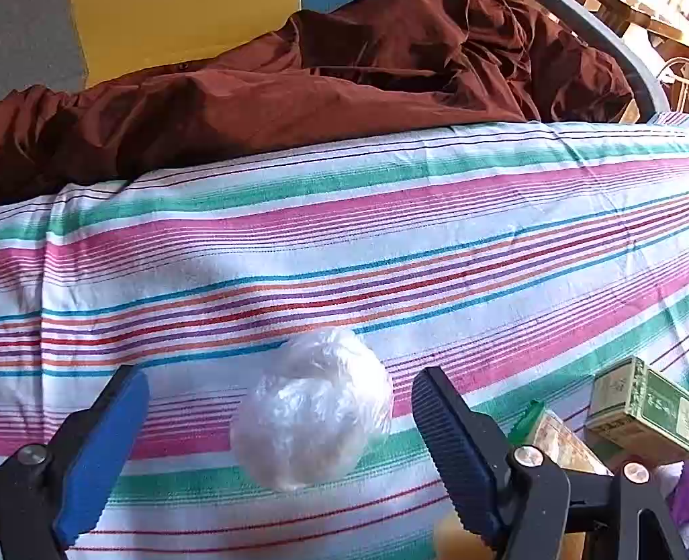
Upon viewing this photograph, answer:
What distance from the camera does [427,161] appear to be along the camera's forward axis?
0.23m

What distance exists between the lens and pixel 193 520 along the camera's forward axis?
0.13 meters

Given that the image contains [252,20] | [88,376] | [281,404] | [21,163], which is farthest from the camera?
[252,20]

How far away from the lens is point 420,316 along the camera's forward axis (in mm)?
186

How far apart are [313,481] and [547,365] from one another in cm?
13.0

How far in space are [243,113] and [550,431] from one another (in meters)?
0.22

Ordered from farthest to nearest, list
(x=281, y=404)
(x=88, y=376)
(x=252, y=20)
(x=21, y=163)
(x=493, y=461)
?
(x=252, y=20), (x=21, y=163), (x=88, y=376), (x=281, y=404), (x=493, y=461)

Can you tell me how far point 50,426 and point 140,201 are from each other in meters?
0.12

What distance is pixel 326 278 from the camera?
187mm

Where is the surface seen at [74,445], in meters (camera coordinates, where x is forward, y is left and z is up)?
(0.071, 0.057, -0.038)

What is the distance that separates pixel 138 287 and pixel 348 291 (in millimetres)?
96

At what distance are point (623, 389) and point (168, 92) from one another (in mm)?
274

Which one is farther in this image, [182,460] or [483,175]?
[483,175]

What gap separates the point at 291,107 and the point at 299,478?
19.4 centimetres

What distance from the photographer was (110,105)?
0.19m

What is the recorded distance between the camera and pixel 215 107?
200 millimetres

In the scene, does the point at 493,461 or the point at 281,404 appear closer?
the point at 493,461

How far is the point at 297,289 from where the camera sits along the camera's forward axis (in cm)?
18.2

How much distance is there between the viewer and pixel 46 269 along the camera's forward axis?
0.16 metres

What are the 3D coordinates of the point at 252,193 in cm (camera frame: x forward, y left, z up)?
(20.5, 4.7, 4.4)

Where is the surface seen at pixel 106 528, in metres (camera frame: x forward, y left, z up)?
(0.124, 0.091, -0.103)

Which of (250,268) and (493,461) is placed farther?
(250,268)

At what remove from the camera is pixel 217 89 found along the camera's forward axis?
20.0 cm
